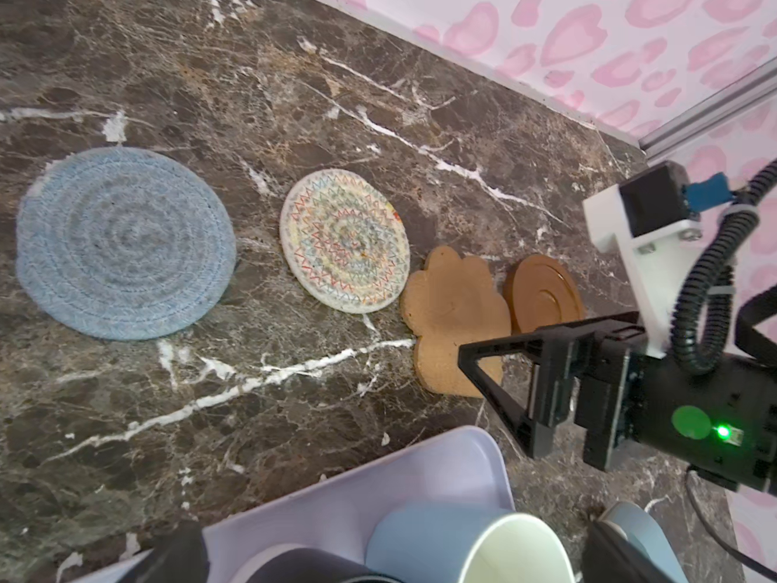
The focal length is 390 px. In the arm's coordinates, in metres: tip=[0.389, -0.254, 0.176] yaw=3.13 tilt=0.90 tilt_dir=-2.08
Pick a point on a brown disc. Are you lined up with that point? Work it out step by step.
Brown disc: pixel (540, 290)
Where the gripper would land if lowered vertically: (240, 490)
Gap right in the picture ≈ 0.266 m
Gap up in the picture ≈ 0.162 m
Picture right, in the arm's axes = (cos(yaw), sin(yaw)) = (cos(3.13), sin(3.13)) = (-1.000, 0.012)
Picture up, in the arm's axes = (-sin(yaw), cos(yaw)) = (-0.012, -1.000)
Move = gap right * picture right + gap up * picture up = 0.266 * (-1.000, 0.012) + 0.162 * (-0.012, -1.000) = (-0.268, -0.159) m
Goal = tip + move = (0.389, -0.254) + (-0.268, -0.159) = (0.121, -0.413) m
Length of the move = sqrt((-0.268)^2 + (-0.159)^2) = 0.312 m
Lined up (within 0.02 m)? 0.312 >= 0.02, so no
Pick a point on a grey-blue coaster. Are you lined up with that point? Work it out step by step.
Grey-blue coaster: pixel (123, 224)
Where the gripper would land if lowered vertically: (240, 490)
Gap right in the picture ≈ -0.079 m
Gap up in the picture ≈ 0.135 m
Picture right, in the arm's axes = (cos(yaw), sin(yaw)) = (cos(3.13), sin(3.13)) = (-1.000, 0.012)
Picture up, in the arm's axes = (-sin(yaw), cos(yaw)) = (-0.012, -1.000)
Move = gap right * picture right + gap up * picture up = -0.079 * (-1.000, 0.012) + 0.135 * (-0.012, -1.000) = (0.077, -0.136) m
Goal = tip + move = (0.389, -0.254) + (0.077, -0.136) = (0.466, -0.390) m
Length of the move = sqrt(0.077^2 + (-0.136)^2) = 0.156 m
Lined up (within 0.02 m)? 0.156 >= 0.02, so no
